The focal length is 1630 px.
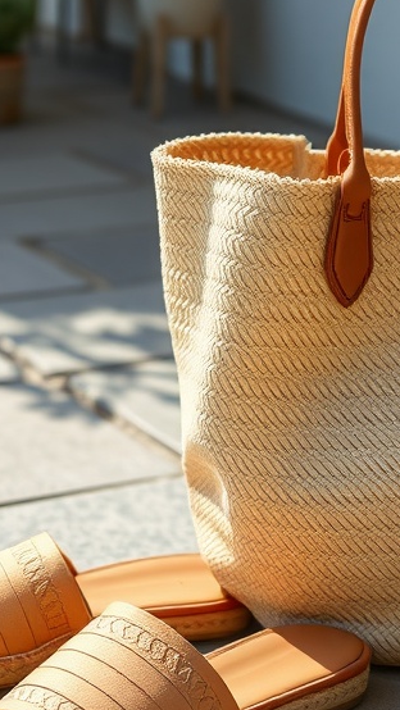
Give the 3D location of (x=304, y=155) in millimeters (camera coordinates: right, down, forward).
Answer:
(141, -270, 2215)

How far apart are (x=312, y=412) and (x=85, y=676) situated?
438mm

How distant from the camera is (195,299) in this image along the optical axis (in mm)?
2086

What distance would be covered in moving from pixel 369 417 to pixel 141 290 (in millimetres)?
2095

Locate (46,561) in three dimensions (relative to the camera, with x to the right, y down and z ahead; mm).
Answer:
(-193, 261, 2051)

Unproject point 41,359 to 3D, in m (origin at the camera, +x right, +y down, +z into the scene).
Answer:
(-0.34, 0.01, 3.47)

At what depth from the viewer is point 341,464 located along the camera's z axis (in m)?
2.01

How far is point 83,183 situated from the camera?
532 cm

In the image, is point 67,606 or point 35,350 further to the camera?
point 35,350

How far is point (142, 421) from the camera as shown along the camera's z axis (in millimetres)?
3083

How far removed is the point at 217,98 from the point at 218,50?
0.43 meters

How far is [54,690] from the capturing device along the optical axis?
5.90 ft

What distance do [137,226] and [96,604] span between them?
274 centimetres

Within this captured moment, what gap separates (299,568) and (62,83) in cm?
548

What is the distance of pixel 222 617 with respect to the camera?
2.18 metres

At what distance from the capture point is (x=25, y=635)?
2014mm

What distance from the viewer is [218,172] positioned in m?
1.99

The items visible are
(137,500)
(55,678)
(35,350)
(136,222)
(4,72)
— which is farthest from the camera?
(4,72)

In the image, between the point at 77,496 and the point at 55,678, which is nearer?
the point at 55,678

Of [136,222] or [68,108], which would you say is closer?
[136,222]

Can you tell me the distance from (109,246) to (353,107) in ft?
8.68

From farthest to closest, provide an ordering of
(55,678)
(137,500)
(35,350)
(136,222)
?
(136,222)
(35,350)
(137,500)
(55,678)

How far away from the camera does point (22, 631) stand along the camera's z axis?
6.61 feet
